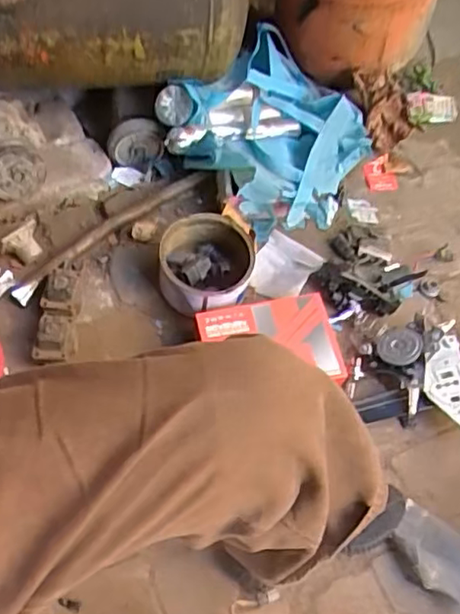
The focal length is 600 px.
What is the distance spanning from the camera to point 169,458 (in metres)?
0.410

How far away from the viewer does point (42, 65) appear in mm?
909

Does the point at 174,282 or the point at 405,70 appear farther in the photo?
the point at 405,70

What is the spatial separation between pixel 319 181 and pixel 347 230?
4.15 inches

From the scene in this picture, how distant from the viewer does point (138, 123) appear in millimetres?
1078

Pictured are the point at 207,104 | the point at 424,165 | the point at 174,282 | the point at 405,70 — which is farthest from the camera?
the point at 405,70

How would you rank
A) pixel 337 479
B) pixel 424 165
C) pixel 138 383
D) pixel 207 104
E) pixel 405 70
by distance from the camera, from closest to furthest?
1. pixel 138 383
2. pixel 337 479
3. pixel 207 104
4. pixel 424 165
5. pixel 405 70

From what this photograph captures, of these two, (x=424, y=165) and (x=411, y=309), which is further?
(x=424, y=165)

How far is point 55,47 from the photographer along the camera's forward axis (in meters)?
0.884

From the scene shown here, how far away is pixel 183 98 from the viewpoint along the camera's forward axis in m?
1.011

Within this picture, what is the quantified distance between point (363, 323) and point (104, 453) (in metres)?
0.715

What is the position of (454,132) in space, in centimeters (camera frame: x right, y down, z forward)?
(48.6, -37.8, 134.4)

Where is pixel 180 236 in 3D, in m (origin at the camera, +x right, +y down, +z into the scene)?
(-0.084, -0.119, 1.037)

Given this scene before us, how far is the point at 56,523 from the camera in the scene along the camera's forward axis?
39.9 cm

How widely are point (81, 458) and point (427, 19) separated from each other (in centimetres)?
123.8

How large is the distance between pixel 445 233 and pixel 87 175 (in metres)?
0.672

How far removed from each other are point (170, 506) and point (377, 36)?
3.674ft

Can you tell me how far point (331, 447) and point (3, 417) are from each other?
333 millimetres

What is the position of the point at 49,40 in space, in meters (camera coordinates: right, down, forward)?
(-0.257, -0.378, 0.869)

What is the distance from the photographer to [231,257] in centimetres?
104.4

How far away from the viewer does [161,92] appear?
1.030 metres

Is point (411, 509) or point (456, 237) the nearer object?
point (411, 509)

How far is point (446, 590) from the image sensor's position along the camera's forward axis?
2.662ft
